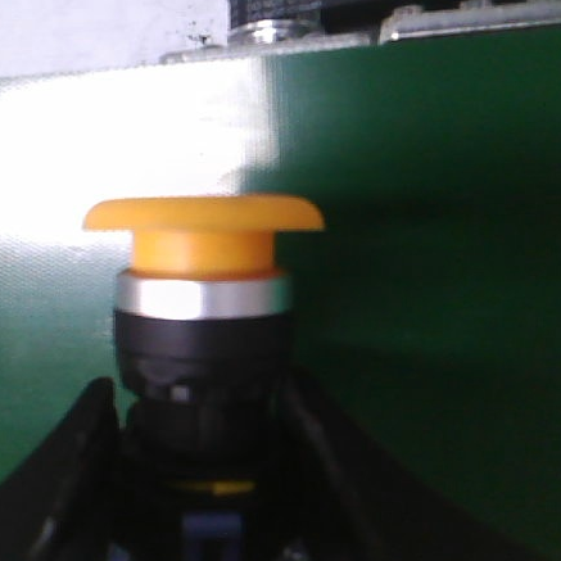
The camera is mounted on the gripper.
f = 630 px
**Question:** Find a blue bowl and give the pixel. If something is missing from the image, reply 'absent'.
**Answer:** absent

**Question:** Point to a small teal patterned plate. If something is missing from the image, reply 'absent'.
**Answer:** absent

**Question:** Point to the button, then give the depth in inches. If something is missing from the image, reply 'absent'.
**Answer:** <203, 293>, 4 inches

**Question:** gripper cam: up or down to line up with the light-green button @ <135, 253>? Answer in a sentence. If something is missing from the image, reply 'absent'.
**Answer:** absent

